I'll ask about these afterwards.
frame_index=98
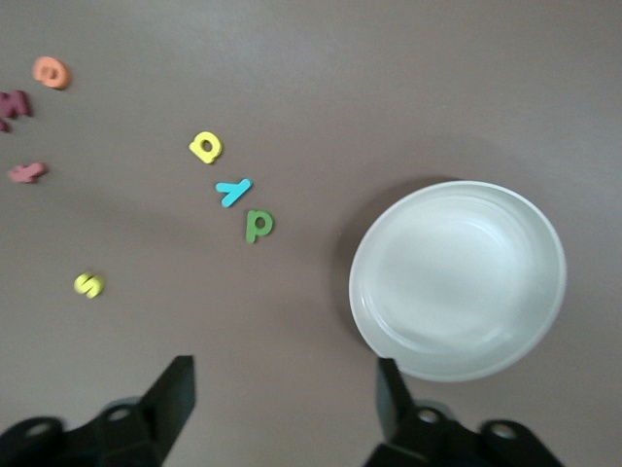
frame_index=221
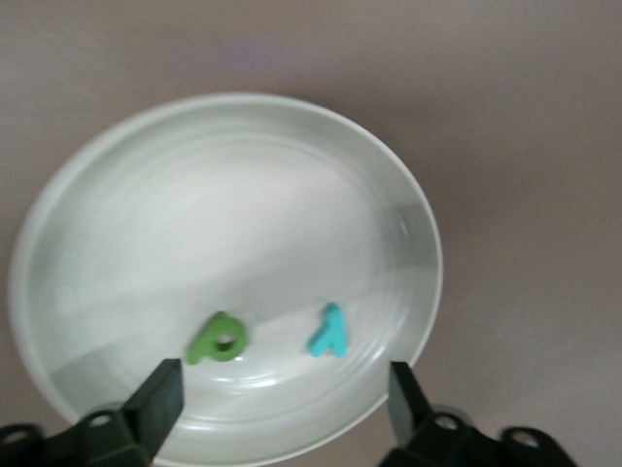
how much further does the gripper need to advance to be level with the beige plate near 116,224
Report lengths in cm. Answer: 1.5 centimetres
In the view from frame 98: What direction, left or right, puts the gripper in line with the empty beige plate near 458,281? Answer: right
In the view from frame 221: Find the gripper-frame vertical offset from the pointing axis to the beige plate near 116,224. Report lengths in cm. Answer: up: 6.3 centimetres
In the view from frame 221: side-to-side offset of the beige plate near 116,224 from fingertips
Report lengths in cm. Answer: left: 7.9 centimetres
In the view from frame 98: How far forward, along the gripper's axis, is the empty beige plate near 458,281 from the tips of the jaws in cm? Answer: 20.5 centimetres
